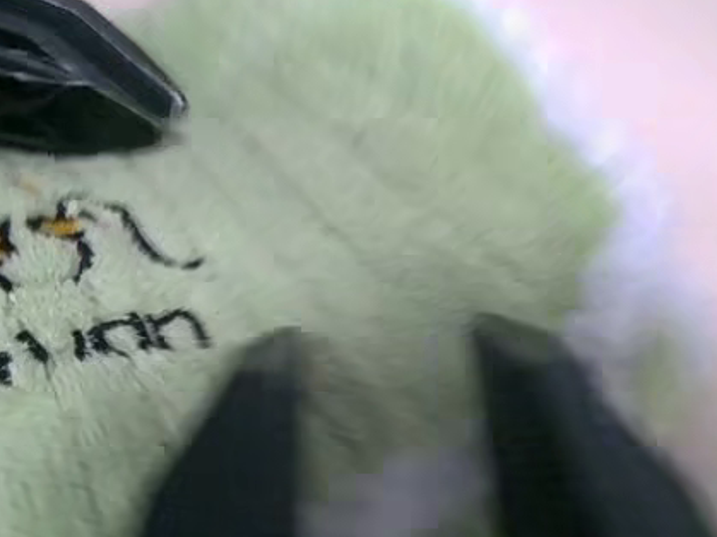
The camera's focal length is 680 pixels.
**Question:** Depth check: which is nearer the camera, the surface at 529,394 or the surface at 53,2? Format: JSON
**Answer:** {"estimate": "surface at 529,394"}

**Question:** In terms of depth, which comes first from the camera: the surface at 124,454 or the surface at 242,248? Format: JSON
**Answer:** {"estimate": "surface at 124,454"}

**Question:** Please report the distance between the lens and the surface at 260,134. Give it in cm. Format: JSON
**Answer:** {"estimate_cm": 14.1}

**Question:** Tell me how far into the scene the surface at 339,342 sits, measured from the camera. Give it in cm. Format: JSON
**Answer:** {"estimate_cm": 10.6}

**Question:** How far away does the surface at 43,259 sit from the point where this was shot? Give it in cm. Format: JSON
**Answer:** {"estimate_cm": 11.8}

**Question:** How long would a straight line from the surface at 124,454 to the surface at 339,342 be? Give it in cm. Format: JSON
**Answer:** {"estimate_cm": 3.6}

